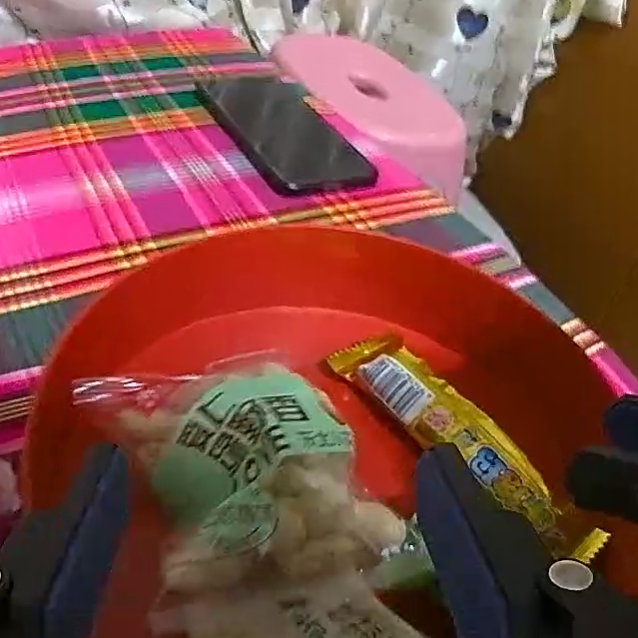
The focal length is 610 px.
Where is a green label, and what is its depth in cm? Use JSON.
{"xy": [247, 424], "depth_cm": 16.8}
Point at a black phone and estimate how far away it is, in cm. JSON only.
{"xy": [269, 114], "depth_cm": 43.9}
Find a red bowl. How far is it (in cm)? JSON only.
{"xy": [297, 294], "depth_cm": 28.1}
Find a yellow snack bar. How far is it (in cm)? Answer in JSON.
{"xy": [379, 366], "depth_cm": 24.3}
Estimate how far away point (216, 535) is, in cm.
15.0
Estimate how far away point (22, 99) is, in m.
0.428
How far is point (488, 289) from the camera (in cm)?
25.6
